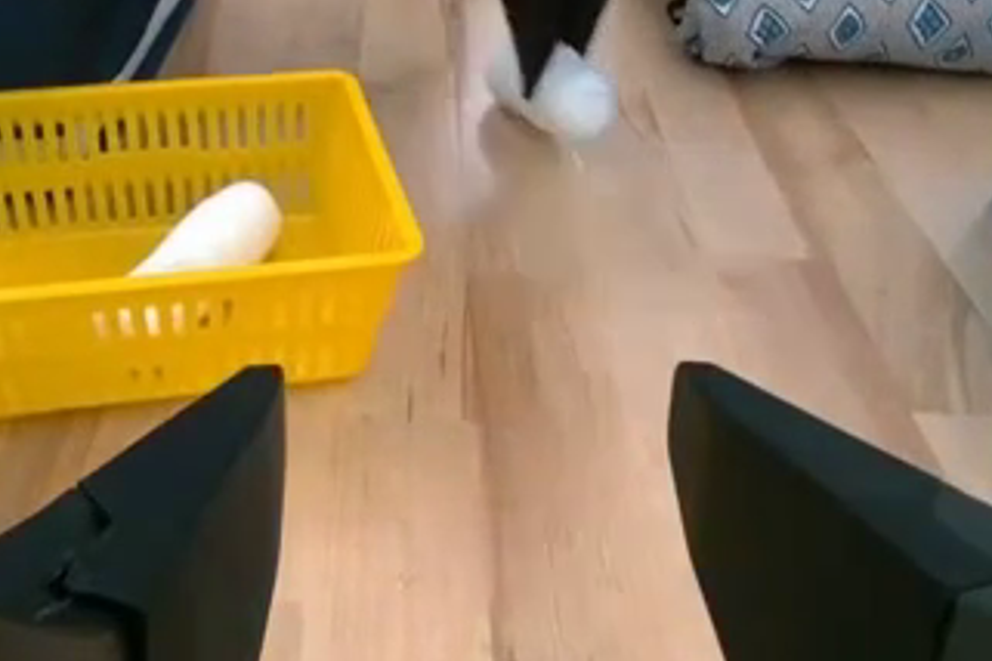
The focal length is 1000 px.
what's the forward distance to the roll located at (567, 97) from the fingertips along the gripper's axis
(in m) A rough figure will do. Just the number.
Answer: 0.32
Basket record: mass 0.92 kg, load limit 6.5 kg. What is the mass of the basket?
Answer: 0.92 kg
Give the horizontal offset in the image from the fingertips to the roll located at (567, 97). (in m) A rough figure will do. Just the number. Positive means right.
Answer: 0.07
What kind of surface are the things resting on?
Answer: They are resting on a light brown wood-look floor.
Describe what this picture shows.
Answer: Two dark gripper jaws reach over a floor toward a yellow slotted basket holding a smooth white object, with a black and white thing and a grey patterned fabric item farther back.
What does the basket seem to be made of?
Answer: The basket seems to be made of plastic.
